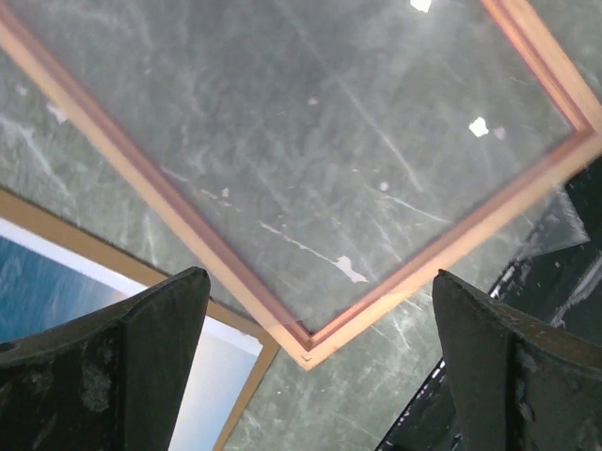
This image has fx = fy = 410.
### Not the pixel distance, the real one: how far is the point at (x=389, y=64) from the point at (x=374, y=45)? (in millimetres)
The distance from the point at (x=389, y=64) to the point at (x=374, y=45) is 19 millimetres.

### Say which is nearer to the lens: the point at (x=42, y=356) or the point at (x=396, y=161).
The point at (x=42, y=356) and the point at (x=396, y=161) differ in depth, and the closer of them is the point at (x=42, y=356).

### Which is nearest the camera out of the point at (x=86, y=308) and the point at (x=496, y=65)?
Of the point at (x=86, y=308) and the point at (x=496, y=65), the one in front from the camera's view is the point at (x=496, y=65).

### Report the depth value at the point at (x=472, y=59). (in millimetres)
The estimated depth of the point at (x=472, y=59) from the camera is 320 millimetres.

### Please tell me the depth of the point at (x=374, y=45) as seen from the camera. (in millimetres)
Along the camera's viewing axis, the point at (x=374, y=45) is 329 millimetres out.

